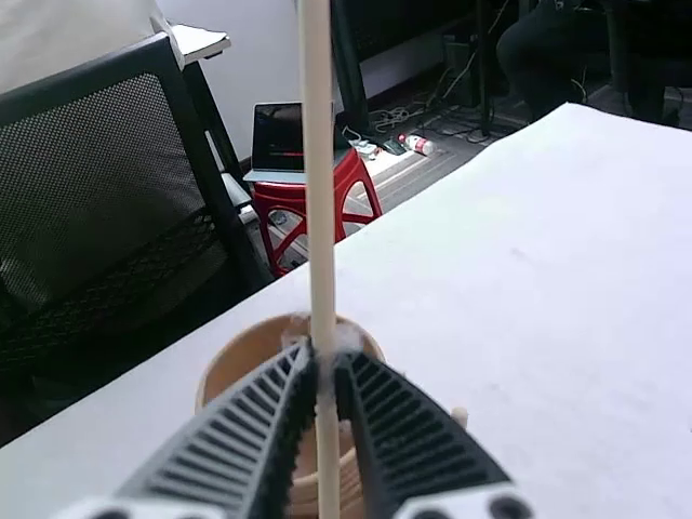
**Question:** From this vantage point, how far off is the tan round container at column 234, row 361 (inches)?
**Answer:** 7.9 in

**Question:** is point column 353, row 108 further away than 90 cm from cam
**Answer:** Yes

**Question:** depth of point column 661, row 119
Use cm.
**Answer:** 161.1 cm

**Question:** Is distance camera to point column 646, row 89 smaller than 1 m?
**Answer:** No

